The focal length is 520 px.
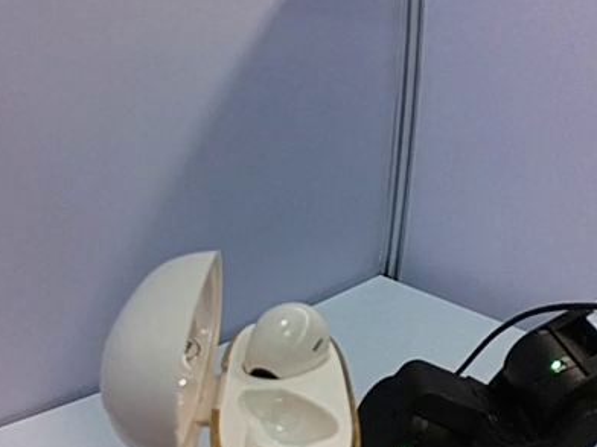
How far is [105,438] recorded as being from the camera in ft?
1.72

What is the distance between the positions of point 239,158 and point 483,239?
48.2 centimetres

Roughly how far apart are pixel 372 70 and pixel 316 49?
0.15 metres

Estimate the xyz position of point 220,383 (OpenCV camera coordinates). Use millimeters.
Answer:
(-13, 27, 83)

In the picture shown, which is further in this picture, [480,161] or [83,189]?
[480,161]

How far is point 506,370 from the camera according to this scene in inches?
12.24

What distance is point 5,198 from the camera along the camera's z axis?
18.50 inches

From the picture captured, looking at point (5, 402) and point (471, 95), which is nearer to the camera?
point (5, 402)

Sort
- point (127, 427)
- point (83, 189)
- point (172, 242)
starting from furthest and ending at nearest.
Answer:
point (172, 242)
point (83, 189)
point (127, 427)

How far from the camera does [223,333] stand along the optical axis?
75.2 cm

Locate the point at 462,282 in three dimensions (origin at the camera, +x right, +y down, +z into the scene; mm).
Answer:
(313, 113, 955)

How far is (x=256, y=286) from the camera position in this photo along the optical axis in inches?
30.75

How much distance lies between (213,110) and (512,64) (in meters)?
0.51

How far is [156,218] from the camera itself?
2.018ft

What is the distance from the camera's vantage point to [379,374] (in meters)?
0.69

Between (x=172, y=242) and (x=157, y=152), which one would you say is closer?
(x=157, y=152)

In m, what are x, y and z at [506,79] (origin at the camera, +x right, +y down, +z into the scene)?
(0.353, -0.240, 0.808)

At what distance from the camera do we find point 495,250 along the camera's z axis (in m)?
0.89

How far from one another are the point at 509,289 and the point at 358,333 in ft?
1.01

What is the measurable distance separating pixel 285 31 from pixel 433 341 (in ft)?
1.68

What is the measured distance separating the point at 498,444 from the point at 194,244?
486mm

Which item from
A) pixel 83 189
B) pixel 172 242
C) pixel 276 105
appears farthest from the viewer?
pixel 276 105

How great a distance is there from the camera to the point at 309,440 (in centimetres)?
7.1
